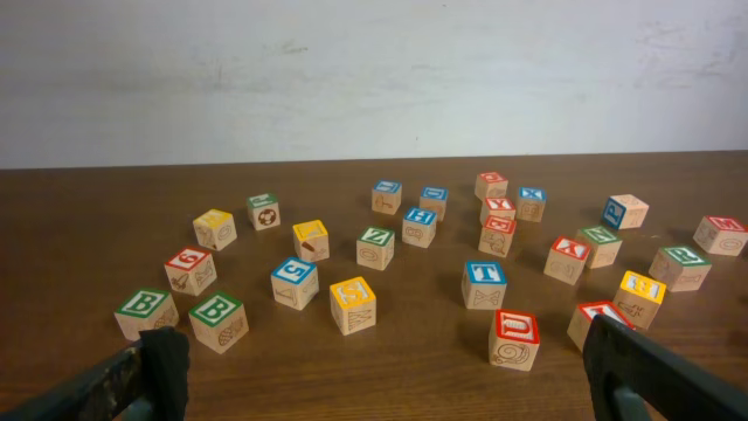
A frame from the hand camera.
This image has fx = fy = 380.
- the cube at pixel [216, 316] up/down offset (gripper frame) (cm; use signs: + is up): -13
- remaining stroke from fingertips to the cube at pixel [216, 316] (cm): 15
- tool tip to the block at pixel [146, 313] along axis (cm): 15
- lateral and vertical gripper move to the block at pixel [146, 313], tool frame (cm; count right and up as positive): (-17, -13)
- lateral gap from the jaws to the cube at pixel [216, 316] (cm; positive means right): -12
